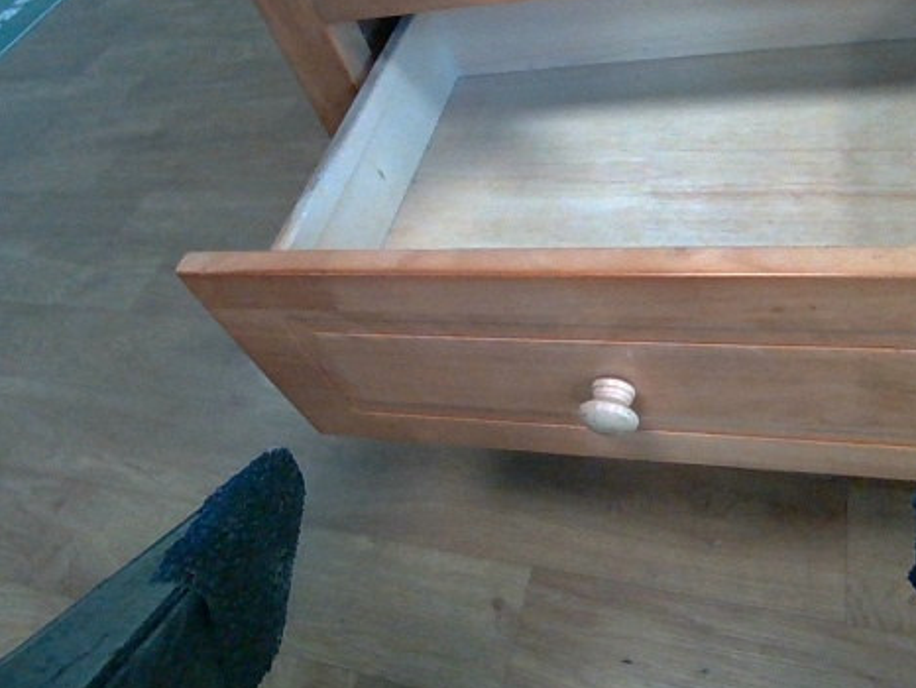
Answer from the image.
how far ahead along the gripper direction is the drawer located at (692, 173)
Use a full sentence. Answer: Along the tool axis, the drawer located at (692, 173) sits beyond the tool tip by 35.1 centimetres.
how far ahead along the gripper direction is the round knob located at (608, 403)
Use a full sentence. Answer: Along the tool axis, the round knob located at (608, 403) sits beyond the tool tip by 17.7 centimetres.
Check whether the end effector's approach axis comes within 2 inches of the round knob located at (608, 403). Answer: no
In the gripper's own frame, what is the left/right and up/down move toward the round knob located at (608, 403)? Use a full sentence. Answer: Aligning the claw with the round knob located at (608, 403) in the gripper's own frame takes 2.1 centimetres to the right and 12.4 centimetres down.
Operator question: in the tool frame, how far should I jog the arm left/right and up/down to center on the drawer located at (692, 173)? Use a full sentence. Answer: To line the gripper up with the drawer located at (692, 173) in its own frame, it should move 8.2 centimetres to the right and 9.2 centimetres down.
